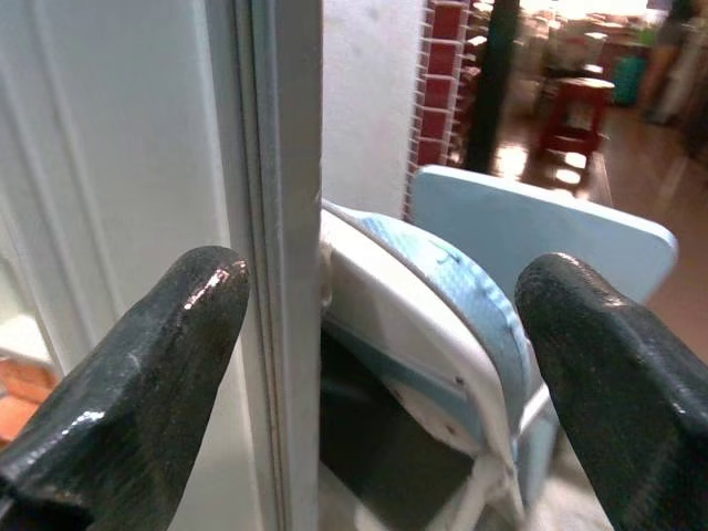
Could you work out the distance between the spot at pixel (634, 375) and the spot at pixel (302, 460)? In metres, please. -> roughly 0.29 m
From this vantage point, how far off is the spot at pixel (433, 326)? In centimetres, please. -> roughly 30 cm
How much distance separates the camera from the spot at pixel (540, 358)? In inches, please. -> roughly 4 in
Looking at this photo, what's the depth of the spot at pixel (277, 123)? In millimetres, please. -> roughly 191 mm
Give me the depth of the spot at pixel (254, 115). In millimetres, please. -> roughly 191 mm
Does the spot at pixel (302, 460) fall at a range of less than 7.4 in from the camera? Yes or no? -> no
